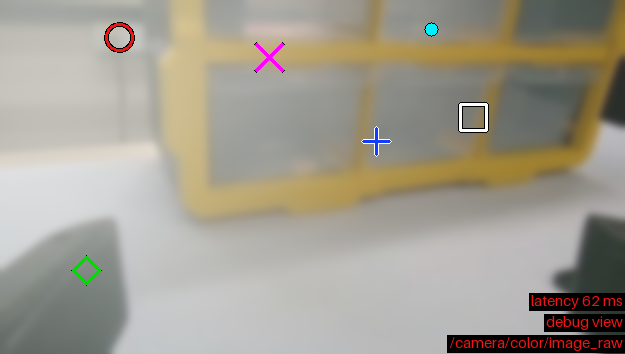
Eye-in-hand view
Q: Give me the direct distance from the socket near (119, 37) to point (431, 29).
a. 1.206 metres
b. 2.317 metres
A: a. 1.206 metres
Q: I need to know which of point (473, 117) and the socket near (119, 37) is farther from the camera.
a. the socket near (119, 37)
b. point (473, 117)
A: a. the socket near (119, 37)
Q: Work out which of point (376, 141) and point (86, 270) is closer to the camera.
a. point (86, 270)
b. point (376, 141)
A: a. point (86, 270)
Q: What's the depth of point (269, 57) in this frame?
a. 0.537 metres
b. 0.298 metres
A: b. 0.298 metres
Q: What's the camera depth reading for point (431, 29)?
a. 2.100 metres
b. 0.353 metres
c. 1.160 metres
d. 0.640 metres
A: b. 0.353 metres
